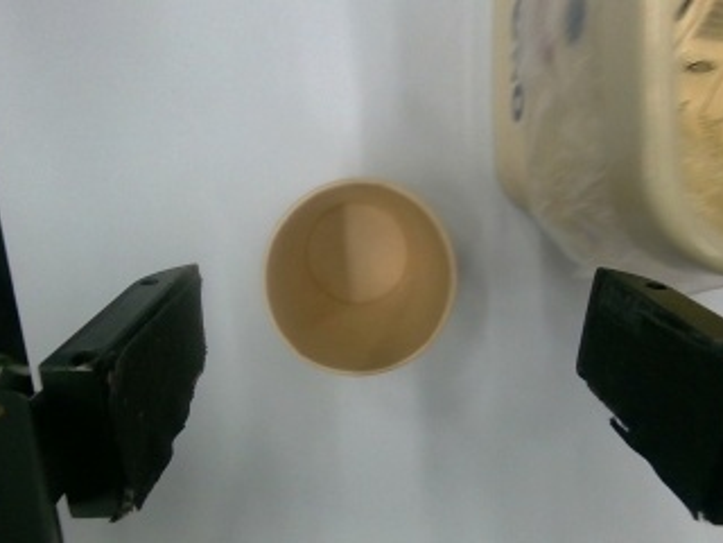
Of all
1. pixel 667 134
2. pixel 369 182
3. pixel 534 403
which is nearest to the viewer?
pixel 667 134

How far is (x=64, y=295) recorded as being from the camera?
26.5 centimetres

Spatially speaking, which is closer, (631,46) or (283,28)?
(631,46)

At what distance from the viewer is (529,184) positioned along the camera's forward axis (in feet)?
0.61

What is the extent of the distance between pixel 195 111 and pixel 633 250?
211 mm

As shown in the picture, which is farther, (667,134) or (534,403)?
(534,403)

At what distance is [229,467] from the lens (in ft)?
0.93

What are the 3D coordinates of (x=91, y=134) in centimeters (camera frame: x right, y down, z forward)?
(-14.2, -7.2, 25.1)

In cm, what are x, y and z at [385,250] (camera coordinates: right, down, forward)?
(1.2, -1.1, 25.9)

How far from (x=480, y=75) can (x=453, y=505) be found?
0.783 feet

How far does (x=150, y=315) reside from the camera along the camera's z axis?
74 mm

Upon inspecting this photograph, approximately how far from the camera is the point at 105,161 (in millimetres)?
253

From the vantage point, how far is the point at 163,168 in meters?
0.25

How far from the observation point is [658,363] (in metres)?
0.08

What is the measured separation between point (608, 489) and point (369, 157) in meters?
0.23

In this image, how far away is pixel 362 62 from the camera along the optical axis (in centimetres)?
24.7

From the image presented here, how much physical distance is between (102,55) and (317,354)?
0.622 ft

